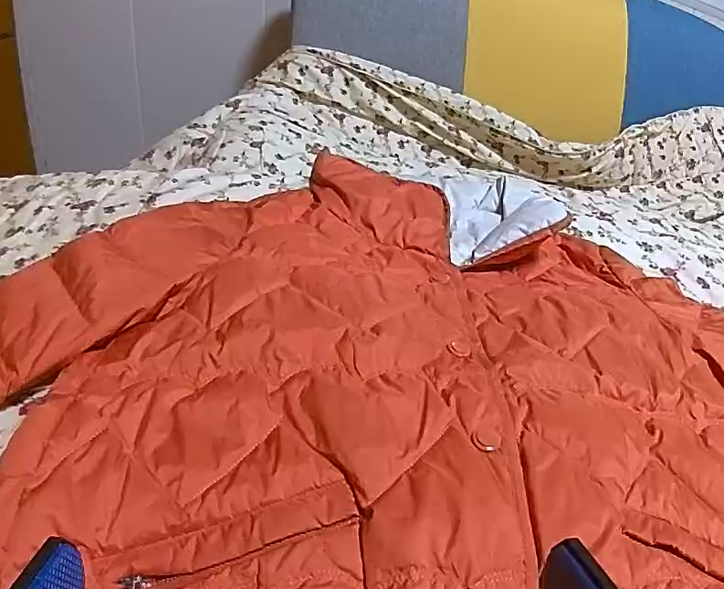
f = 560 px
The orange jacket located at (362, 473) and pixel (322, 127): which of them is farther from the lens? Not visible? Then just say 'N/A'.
Ranking the orange jacket located at (362, 473) and pixel (322, 127) by depth, the farther comes out as pixel (322, 127).
